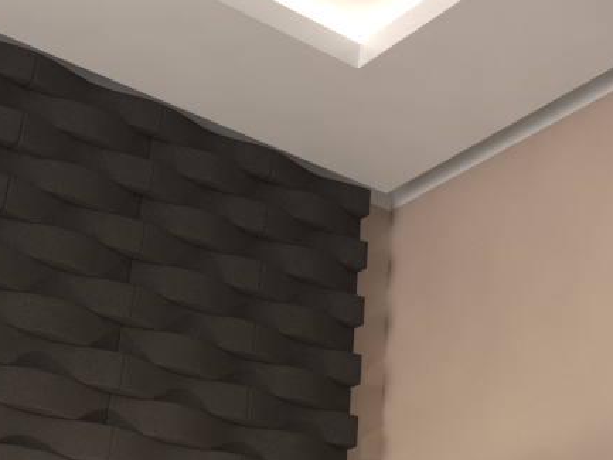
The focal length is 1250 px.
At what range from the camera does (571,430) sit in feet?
11.1

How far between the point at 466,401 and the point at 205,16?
1374mm

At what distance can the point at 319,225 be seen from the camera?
13.6ft

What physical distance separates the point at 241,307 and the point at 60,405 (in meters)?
0.67

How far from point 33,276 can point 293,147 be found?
0.98 m

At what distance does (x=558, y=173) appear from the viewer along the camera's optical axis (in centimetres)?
376

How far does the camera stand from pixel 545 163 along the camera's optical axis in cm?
383

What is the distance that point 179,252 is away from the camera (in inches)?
150

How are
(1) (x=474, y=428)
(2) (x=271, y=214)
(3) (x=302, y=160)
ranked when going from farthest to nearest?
(3) (x=302, y=160) → (2) (x=271, y=214) → (1) (x=474, y=428)

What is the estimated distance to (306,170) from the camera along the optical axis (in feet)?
13.8

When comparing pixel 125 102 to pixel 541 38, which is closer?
pixel 541 38

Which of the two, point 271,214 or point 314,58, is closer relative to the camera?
point 314,58

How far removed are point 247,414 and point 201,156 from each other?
0.80 metres

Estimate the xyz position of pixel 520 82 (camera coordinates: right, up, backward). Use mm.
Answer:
(630, 437, -3667)

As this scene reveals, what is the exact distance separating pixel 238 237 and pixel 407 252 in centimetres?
65

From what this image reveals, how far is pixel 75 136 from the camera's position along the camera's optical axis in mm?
3732

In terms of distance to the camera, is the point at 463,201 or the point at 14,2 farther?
the point at 463,201

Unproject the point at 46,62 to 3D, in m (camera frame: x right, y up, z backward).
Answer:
(-0.73, 0.48, -3.72)

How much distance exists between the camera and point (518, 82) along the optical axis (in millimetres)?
3667

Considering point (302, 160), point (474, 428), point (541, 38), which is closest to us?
point (541, 38)

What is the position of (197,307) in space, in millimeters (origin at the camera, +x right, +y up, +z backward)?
(-307, -222, -3778)

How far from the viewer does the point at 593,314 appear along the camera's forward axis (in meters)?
3.45

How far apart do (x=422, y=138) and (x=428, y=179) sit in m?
0.36
